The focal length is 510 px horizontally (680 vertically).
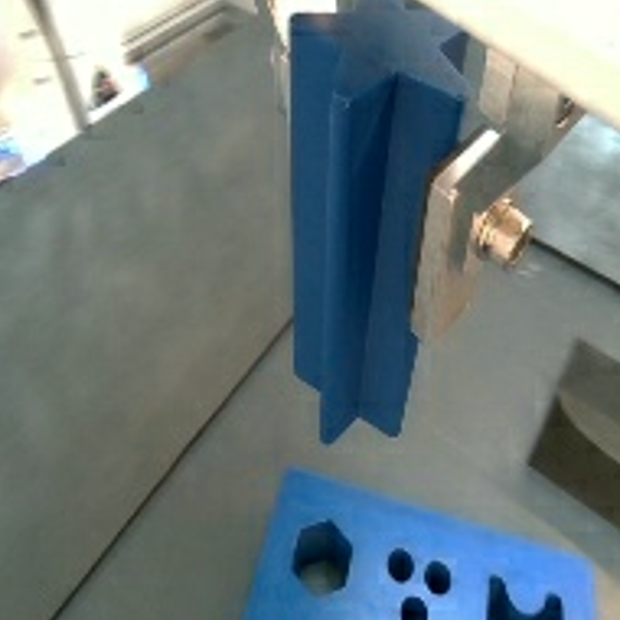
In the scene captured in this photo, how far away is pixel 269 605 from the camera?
0.33 metres

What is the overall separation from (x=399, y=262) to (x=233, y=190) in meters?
0.38

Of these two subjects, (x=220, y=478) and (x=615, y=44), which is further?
(x=220, y=478)

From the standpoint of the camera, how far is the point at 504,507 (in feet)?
1.38

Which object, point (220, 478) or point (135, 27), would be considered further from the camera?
point (135, 27)

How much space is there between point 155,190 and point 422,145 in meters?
0.37

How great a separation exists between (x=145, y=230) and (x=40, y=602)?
0.23 meters

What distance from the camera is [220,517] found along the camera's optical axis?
42.0 centimetres

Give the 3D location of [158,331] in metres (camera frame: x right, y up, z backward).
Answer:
(-0.129, -0.014, -0.444)

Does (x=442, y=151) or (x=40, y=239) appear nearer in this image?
(x=442, y=151)

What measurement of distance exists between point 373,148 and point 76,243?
0.35 meters

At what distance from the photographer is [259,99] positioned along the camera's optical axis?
531 mm

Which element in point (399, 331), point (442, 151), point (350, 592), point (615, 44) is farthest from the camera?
point (350, 592)

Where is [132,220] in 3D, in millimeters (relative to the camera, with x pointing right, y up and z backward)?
(-149, 56, -442)

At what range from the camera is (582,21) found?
70 millimetres

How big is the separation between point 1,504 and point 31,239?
0.476ft

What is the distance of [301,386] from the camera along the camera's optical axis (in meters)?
0.49

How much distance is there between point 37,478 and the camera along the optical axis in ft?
1.24

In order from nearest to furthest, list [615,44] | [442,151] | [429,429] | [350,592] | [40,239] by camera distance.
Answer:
[615,44], [442,151], [350,592], [40,239], [429,429]

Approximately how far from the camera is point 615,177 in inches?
22.08

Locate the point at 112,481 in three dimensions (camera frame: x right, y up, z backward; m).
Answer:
(-0.157, -0.102, -0.409)

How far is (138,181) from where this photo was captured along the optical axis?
0.45 metres

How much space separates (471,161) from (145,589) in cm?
36.8
